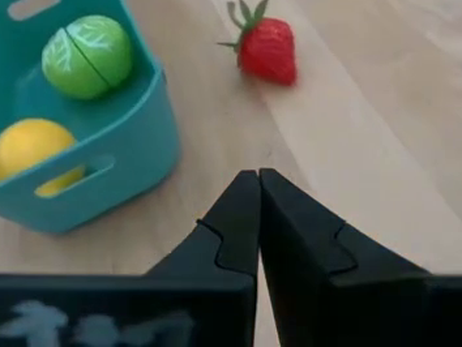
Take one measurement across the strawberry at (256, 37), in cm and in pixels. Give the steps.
Actual size ≈ 3.7 cm
Opposite edges: (255, 8), (259, 76)
Apparent size = √((259 - 255)² + (76 - 8)²) = 68 px
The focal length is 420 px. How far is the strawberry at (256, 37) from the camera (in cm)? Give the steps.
Depth = focal length · actual size / apparent size = 420 · 3.7 / 68 = 22.9 cm
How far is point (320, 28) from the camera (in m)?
0.249
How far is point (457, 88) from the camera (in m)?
0.199
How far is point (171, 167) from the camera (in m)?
0.206
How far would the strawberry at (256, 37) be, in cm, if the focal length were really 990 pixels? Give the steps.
Depth = focal length · actual size / apparent size = 990 · 3.7 / 68 = 53.9 cm
